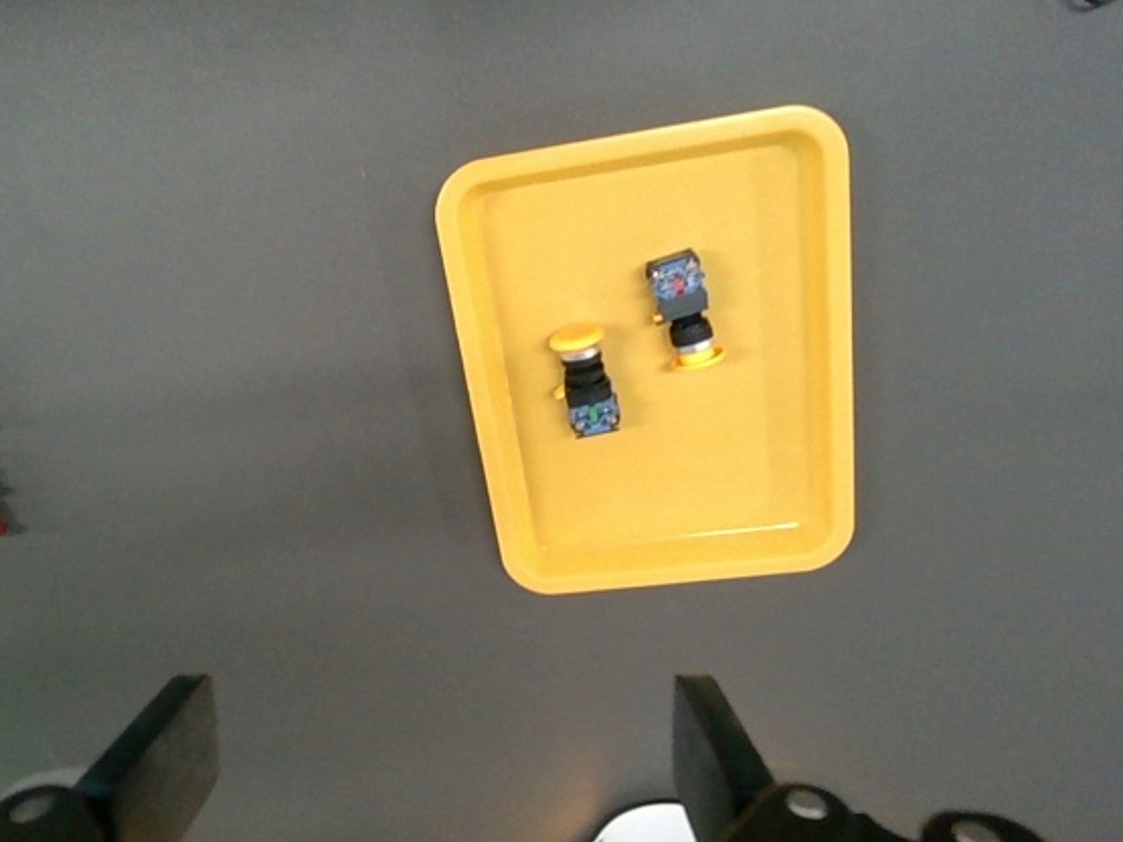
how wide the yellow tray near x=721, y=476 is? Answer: 263 millimeters
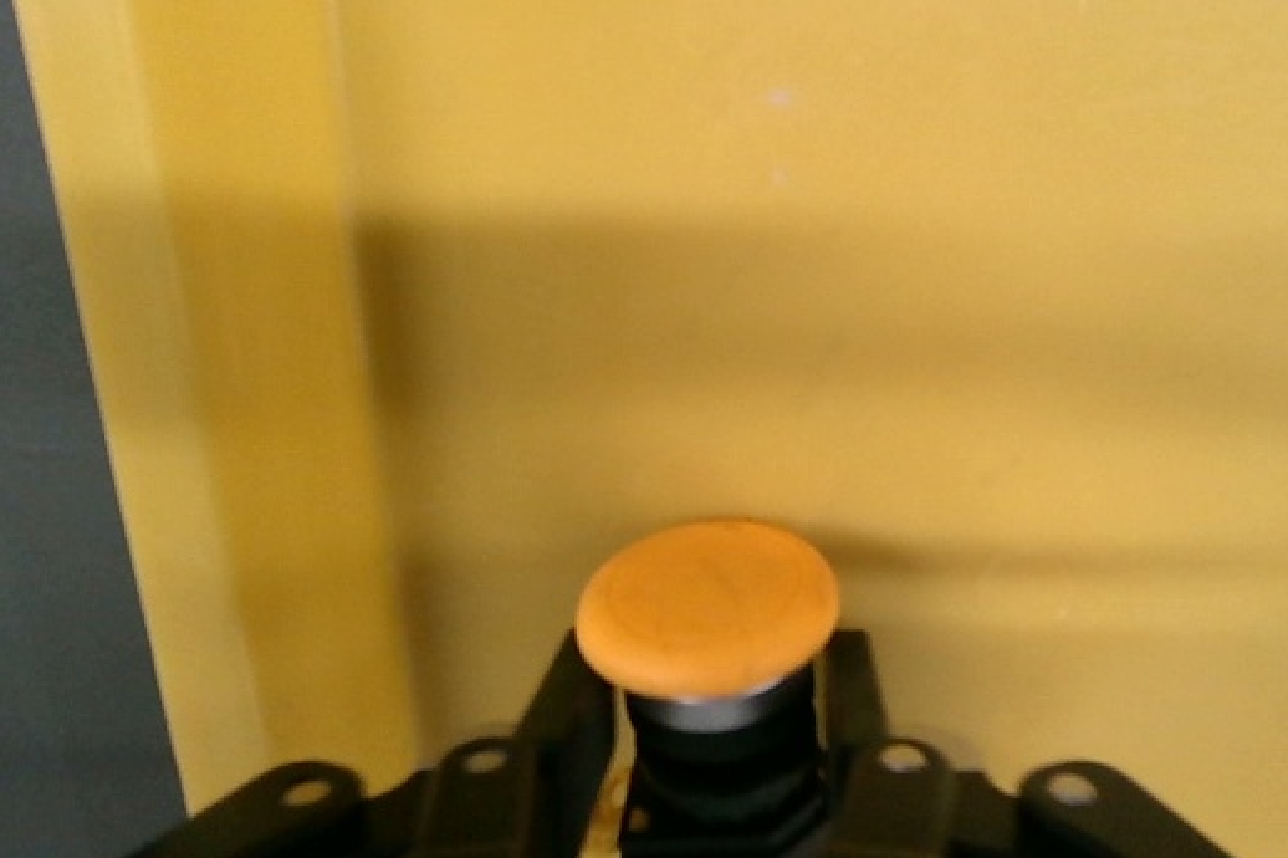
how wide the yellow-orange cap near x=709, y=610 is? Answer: 38 millimeters
